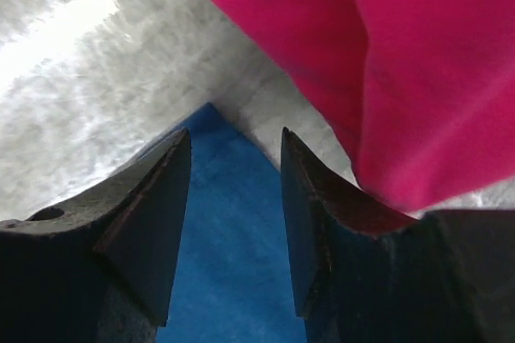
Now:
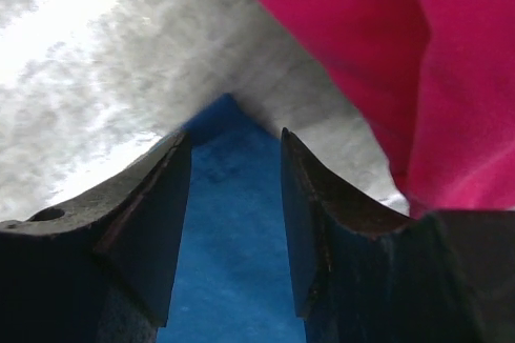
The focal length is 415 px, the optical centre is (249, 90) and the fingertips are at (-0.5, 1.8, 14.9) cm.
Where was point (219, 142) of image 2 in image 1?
[201, 149]
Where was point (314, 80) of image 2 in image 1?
[286, 91]
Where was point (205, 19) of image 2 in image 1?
[183, 35]
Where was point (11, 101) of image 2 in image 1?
out of view
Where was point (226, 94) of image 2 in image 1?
[207, 103]
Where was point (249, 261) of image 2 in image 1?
[231, 266]
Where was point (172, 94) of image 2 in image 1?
[153, 106]
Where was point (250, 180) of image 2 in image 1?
[231, 186]
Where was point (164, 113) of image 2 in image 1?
[145, 124]
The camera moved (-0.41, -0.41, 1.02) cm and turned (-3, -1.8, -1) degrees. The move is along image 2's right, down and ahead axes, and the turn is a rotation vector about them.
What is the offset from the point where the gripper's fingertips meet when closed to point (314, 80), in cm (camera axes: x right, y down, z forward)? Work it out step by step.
In image 1: (286, 91)
Lens distortion: small
Corrected for the turn = (286, 91) rotated by (3, 1.8, 1) degrees = (299, 70)
Parallax in x = 299 − 314 = -15 px
Pixels from centre = 299 − 249 = 50 px
Depth = (focal length × move right − pixels from centre × move ahead) / parallax = (415 × (-0.41) − 50 × 1.02) / (-15) = (-170.15 − 51) / (-15) = -221.15 / (-15) = 14.7 cm
Right of the camera = (x − centre x) × depth / focal length = (314 − 249) × 14.7 / 415 = 2.3 cm
Down from the camera = (y − centre y) × depth / focal length = (80 − 90) × 14.7 / 415 = -0.4 cm
Offset = (right, down, depth) − fingertips = (2.3, -0.4, 14.7) − (-0.5, 1.8, 14.9) = (2.8, -2.2, -0.2) cm
Is that point where the fingertips would close? no
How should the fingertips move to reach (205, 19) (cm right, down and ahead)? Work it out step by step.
In image 1: (183, 35)
Lens distortion: small
Corrected for the turn = (183, 35) rotated by (3, 1.8, 1) degrees = (197, 12)
Parallax in x = 197 − 205 = -8 px, too small to triangulate
Depth by eye ≈ 14.2 cm
Right of the camera = (x − centre x) × depth / focal length = (205 − 249) × 14.2 / 415 = -1.5 cm
Down from the camera = (y − centre y) × depth / focal length = (19 − 90) × 14.2 / 415 = -2.4 cm
Offset = (right, down, depth) − fingertips = (-1.5, -2.4, 14.2) − (-0.5, 1.8, 14.9) = (-1.0, -4.2, -0.7) cm
Is that point where the fingertips would close? no
